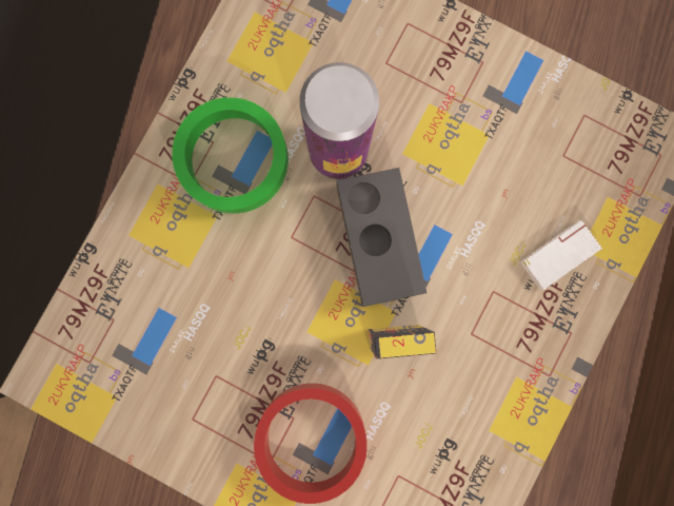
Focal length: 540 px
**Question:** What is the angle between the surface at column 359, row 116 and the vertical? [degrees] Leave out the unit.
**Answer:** 90

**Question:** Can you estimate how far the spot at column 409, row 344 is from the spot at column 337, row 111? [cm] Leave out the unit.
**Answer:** 17.4

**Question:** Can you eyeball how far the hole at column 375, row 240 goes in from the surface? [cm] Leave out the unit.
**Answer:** 1.5

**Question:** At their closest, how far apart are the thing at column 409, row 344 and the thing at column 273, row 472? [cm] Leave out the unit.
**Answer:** 4.6

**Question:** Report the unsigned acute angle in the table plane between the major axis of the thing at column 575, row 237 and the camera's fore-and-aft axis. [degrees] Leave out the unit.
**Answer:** 54

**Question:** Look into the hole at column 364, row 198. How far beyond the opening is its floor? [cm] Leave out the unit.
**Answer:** 0.7

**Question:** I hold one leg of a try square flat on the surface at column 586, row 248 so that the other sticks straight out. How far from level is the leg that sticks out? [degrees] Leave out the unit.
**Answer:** 90

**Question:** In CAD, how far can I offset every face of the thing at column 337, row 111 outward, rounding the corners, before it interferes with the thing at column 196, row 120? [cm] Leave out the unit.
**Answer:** 1.9

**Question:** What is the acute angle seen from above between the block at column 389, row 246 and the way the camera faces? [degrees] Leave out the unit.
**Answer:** 13

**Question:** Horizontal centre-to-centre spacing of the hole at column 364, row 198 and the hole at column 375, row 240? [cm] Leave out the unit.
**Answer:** 3.7

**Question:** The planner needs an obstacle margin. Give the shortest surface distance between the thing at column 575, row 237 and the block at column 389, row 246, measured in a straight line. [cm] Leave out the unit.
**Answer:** 9.1

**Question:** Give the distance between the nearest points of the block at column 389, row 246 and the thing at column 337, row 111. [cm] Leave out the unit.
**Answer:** 0.5

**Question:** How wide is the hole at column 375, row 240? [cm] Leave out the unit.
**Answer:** 2.7

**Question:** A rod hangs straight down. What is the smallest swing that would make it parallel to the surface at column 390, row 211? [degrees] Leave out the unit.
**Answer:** 90

